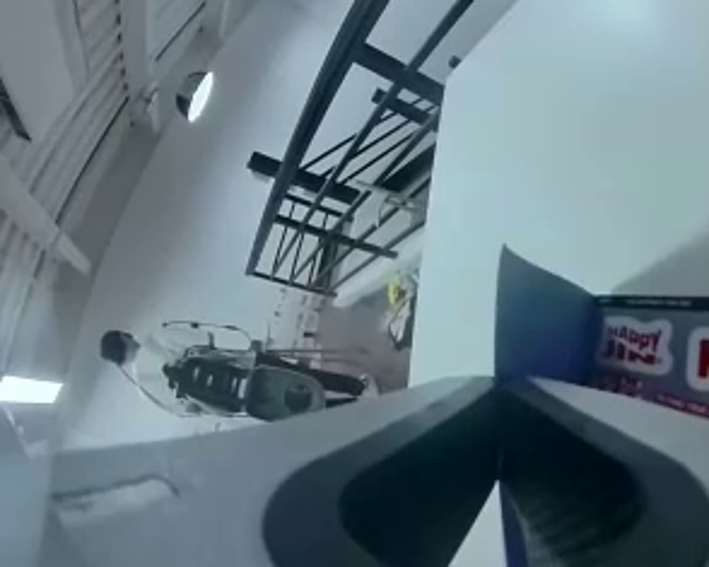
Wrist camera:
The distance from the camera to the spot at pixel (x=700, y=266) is 0.141 meters.
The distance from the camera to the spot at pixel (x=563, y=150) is 0.268 meters.
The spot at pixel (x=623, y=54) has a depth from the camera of 0.206 meters.
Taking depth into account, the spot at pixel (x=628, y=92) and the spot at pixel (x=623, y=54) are 0.047 meters apart.
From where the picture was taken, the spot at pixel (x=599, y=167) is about 0.225 meters away.
